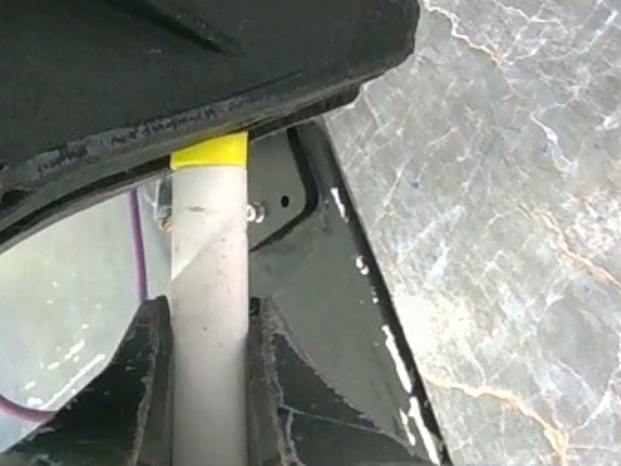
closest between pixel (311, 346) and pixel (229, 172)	pixel (229, 172)
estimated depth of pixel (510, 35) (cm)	31.0
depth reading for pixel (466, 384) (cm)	32.6
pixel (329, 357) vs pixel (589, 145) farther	pixel (329, 357)
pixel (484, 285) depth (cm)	31.9
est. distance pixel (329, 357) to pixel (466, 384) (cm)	7.4
